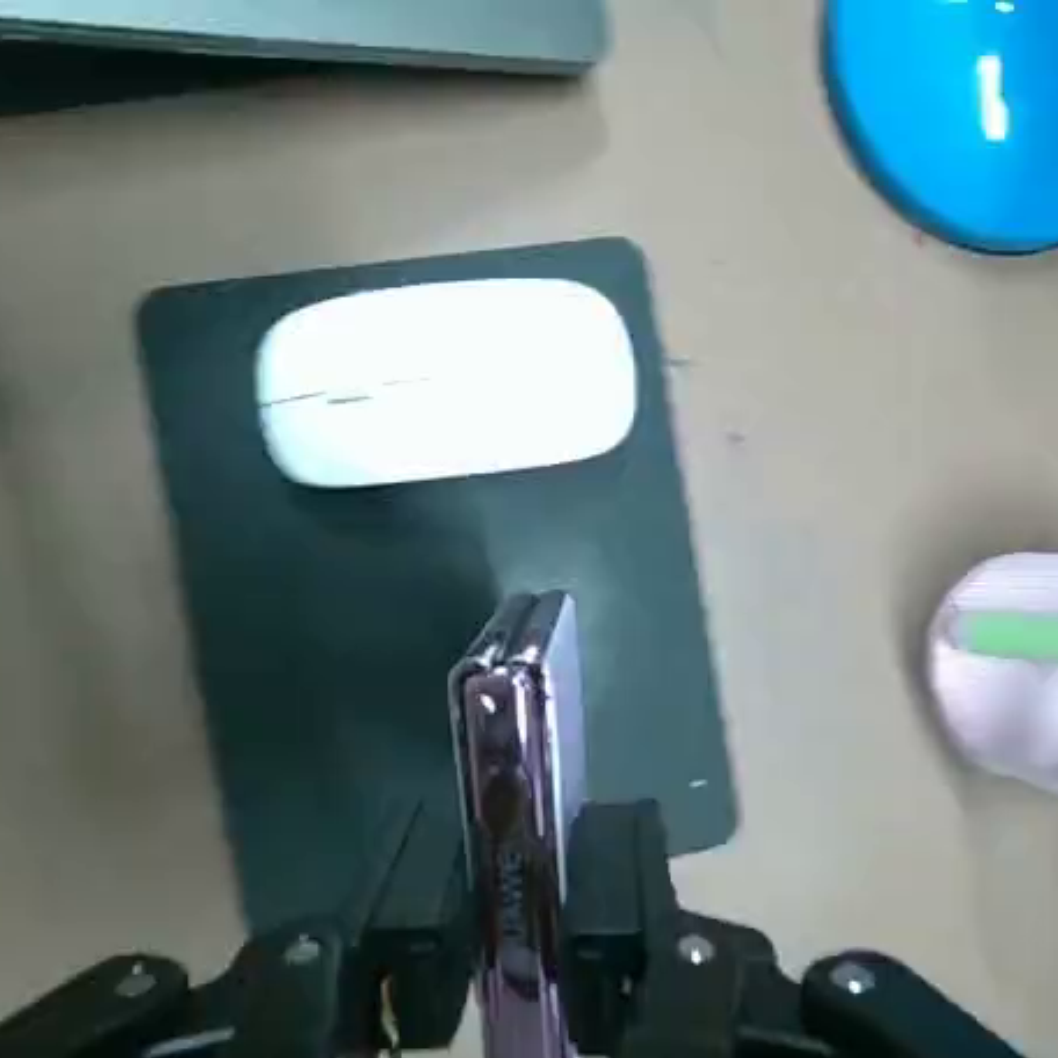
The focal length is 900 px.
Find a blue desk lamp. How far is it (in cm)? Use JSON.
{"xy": [994, 117], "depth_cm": 31.8}
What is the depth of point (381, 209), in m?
0.28
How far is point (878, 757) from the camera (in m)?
0.32
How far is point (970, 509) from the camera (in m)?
0.32
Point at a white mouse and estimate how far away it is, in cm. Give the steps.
Pixel: (446, 383)
Opposite edges: (258, 399), (635, 361)
Apparent size = √((635 − 258)² + (399 − 361)²) = 379 px
Physical size ≈ 11.3 cm
Depth = focal length × physical size ÷ apparent size = 900 × 11.3 ÷ 379 = 26.8 cm
